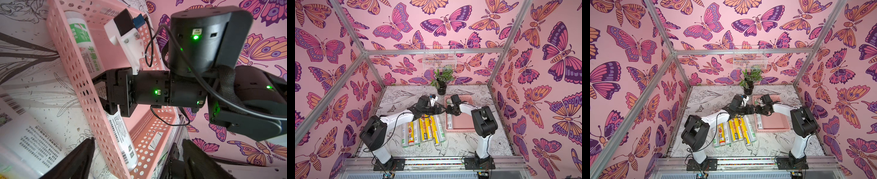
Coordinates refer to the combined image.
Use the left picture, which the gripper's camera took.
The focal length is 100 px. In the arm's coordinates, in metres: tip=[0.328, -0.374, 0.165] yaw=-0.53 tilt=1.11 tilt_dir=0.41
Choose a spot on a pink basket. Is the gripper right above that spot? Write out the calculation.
Pink basket: at (75, 74)
Where the gripper would land: (76, 135)
Offset right in the image ≈ -0.035 m
Offset up in the image ≈ 0.092 m
Image right, in the arm's axes = (cos(yaw), sin(yaw)) = (cos(-0.53), sin(-0.53)) = (0.863, -0.506)
Image up, in the arm's axes = (-sin(yaw), cos(yaw)) = (0.506, 0.863)
Move = offset right × image right + offset up × image up = -0.035 × (0.863, -0.506) + 0.092 × (0.506, 0.863) = (0.016, 0.097) m
Target = tip + move = (0.328, -0.374) + (0.016, 0.097) = (0.344, -0.277) m
Length of the move = √(0.016² + 0.097²) = 0.098 m
Lined up (within 0.02 m)? 0.098 ≥ 0.02, so no
